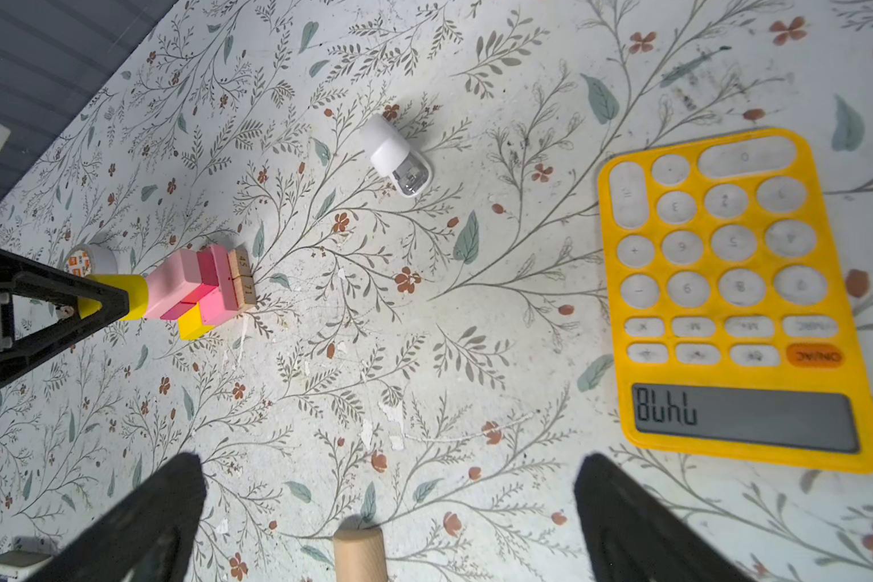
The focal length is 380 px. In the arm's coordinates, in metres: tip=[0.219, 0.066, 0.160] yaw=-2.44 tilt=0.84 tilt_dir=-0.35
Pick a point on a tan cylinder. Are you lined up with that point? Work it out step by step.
Tan cylinder: pixel (359, 545)
Where the gripper would land if it went straight down: (513, 404)
Gap right in the image ≈ -0.098 m
Gap up in the image ≈ -0.082 m
Image right, in the arm's axes = (cos(yaw), sin(yaw)) = (cos(-2.44), sin(-2.44)) = (-0.764, -0.645)
Image up, in the arm's axes = (-sin(yaw), cos(yaw)) = (0.645, -0.764)
Move = gap right · image right + gap up · image up = -0.098 · (-0.764, -0.645) + (-0.082) · (0.645, -0.764) = (0.022, 0.126) m
New position = tip + move = (0.219, 0.066) + (0.022, 0.126) = (0.241, 0.192) m
Length of the move = √(0.022² + 0.126²) = 0.128 m
Lined up (within 0.02 m)? 0.128 ≥ 0.02, so no
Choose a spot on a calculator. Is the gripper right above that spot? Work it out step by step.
Calculator: pixel (735, 341)
Where the gripper would land if it went straight down: (513, 404)
Gap right in the image ≈ 0.102 m
Gap up in the image ≈ 0.031 m
Image right, in the arm's axes = (cos(yaw), sin(yaw)) = (cos(-2.44), sin(-2.44)) = (-0.764, -0.645)
Image up, in the arm's axes = (-sin(yaw), cos(yaw)) = (0.645, -0.764)
Move = gap right · image right + gap up · image up = 0.102 · (-0.764, -0.645) + 0.031 · (0.645, -0.764) = (-0.058, -0.089) m
New position = tip + move = (0.219, 0.066) + (-0.058, -0.089) = (0.161, -0.023) m
Length of the move = √((-0.058)² + (-0.089)²) = 0.106 m
Lined up (within 0.02 m)? 0.106 ≥ 0.02, so no
